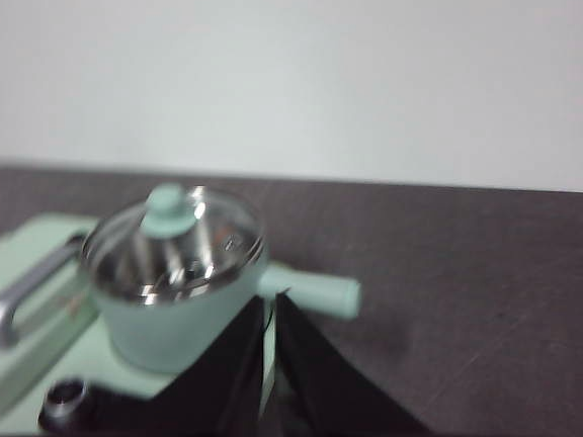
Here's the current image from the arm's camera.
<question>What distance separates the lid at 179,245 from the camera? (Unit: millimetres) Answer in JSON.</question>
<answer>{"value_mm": 408}</answer>
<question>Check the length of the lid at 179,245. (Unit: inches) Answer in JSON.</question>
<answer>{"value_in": 5.7}</answer>
